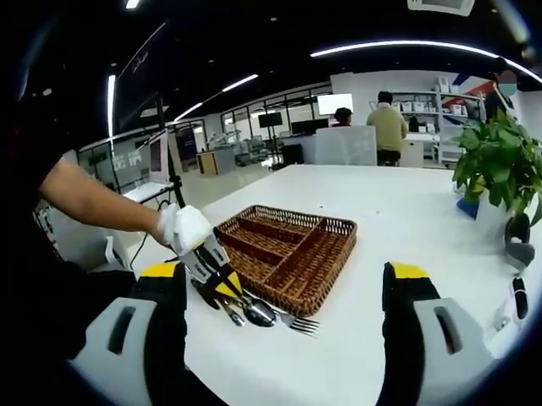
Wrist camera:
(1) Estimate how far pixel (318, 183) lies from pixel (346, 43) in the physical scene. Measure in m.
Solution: Approximately 3.620 meters.
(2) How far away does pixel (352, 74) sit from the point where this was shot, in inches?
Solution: The camera is 171.0 inches from pixel (352, 74).
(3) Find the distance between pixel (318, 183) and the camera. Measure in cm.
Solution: Around 86.6 centimeters.
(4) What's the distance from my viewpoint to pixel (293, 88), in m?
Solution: 5.360 meters or so.
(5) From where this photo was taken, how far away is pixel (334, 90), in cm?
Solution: Its depth is about 488.2 centimeters.
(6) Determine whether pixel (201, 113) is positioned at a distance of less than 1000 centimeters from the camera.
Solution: yes
